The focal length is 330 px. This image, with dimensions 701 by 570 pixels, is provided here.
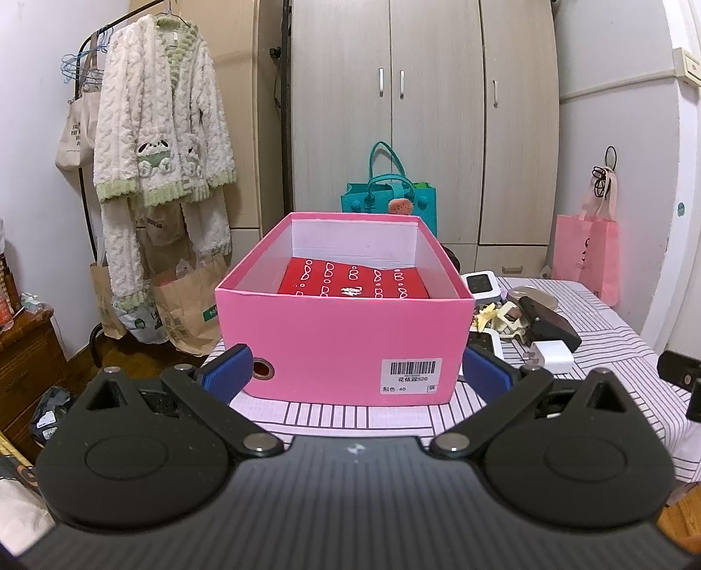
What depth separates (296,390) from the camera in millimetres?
285

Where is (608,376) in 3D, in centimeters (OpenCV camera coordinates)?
(7.7, 3.2, 7.3)

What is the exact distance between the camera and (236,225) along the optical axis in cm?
134.1

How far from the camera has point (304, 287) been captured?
0.45 metres

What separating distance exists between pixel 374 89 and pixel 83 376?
1.75 meters

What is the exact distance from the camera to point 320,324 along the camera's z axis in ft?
0.84

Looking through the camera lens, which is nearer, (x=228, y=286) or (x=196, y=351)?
(x=228, y=286)

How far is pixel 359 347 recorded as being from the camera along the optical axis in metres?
0.26

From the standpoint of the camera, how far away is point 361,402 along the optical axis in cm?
28.8

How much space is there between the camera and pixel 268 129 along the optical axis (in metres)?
1.28

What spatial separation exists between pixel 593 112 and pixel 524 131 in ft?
1.02

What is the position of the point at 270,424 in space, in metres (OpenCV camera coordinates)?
(-0.074, 0.137, 0.261)

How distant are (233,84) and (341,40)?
46.7 cm

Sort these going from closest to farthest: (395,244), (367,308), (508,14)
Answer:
(367,308)
(395,244)
(508,14)

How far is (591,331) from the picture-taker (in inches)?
15.28

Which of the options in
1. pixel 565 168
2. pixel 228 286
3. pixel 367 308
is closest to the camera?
pixel 367 308

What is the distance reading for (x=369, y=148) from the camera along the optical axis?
1.12 m

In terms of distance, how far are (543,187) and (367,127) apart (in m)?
0.76

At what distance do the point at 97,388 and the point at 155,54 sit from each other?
110.3 cm

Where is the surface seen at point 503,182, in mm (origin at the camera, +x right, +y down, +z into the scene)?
(589, -345, 1164)

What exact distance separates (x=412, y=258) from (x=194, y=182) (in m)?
0.88

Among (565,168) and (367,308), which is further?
(565,168)
